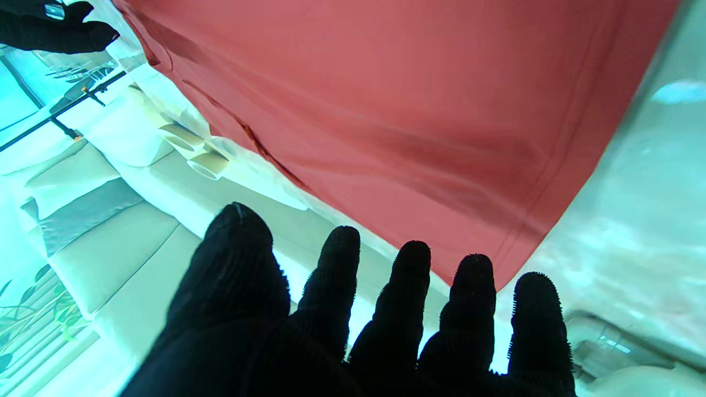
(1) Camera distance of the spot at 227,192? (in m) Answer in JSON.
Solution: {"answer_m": 0.675}
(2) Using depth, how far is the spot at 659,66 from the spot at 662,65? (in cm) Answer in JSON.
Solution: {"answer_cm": 0.1}
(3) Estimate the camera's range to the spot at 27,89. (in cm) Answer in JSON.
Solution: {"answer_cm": 166.2}
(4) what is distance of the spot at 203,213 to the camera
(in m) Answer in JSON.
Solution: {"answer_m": 0.624}
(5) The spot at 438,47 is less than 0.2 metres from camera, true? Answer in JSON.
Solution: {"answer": true}
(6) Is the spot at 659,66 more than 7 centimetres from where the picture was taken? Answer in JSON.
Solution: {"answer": true}
